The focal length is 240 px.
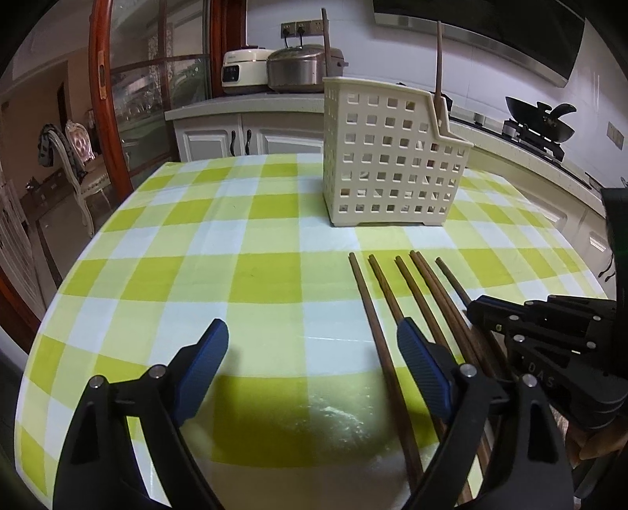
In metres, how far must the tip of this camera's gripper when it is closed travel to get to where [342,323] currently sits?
0.042

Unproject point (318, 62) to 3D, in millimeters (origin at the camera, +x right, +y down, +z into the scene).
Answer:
(18, -684, 643)

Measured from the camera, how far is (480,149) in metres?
0.440

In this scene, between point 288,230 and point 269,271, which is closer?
point 269,271

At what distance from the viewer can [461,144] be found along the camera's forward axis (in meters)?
0.185

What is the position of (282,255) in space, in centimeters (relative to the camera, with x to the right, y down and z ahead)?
(-2.7, -0.2, 21.6)

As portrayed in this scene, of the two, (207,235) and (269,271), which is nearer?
(269,271)

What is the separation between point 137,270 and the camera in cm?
19.6

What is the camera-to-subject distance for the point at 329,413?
0.118 meters

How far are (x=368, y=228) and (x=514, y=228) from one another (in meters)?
0.254

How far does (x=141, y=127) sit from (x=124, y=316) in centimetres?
107.4

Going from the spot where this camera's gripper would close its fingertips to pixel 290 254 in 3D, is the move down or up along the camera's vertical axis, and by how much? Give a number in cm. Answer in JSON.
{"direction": "up", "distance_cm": 3.8}

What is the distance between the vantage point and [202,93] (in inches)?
40.48

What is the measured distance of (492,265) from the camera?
21.4cm

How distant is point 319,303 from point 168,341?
11.7cm

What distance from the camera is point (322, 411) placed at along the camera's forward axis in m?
0.120

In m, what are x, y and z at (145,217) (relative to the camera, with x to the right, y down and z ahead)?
(-0.227, -0.056, 0.268)

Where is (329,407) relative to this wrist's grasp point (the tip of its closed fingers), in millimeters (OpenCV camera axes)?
(10, 51, -9)

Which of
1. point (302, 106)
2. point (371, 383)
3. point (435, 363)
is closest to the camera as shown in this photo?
point (435, 363)

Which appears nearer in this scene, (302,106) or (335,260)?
(335,260)

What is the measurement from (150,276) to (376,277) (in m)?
0.207

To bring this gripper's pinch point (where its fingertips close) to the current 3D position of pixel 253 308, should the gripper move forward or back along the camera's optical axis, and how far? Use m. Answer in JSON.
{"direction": "forward", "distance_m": 0.042}

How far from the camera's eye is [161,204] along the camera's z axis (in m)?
0.291

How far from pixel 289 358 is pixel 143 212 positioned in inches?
11.52

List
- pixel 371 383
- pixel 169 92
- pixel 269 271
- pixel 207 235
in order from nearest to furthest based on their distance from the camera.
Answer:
1. pixel 371 383
2. pixel 269 271
3. pixel 207 235
4. pixel 169 92

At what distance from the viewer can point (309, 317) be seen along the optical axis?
16.9 cm
